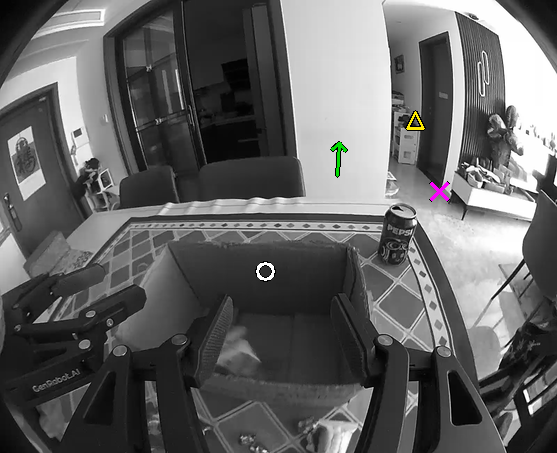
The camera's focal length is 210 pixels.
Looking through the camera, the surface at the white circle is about 0.26 meters away.
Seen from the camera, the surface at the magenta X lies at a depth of 2.13 meters.
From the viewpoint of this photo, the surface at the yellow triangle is 2.50 meters away.
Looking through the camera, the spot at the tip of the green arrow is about 1.19 meters away.
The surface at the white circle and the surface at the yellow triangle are 3.64 meters apart.
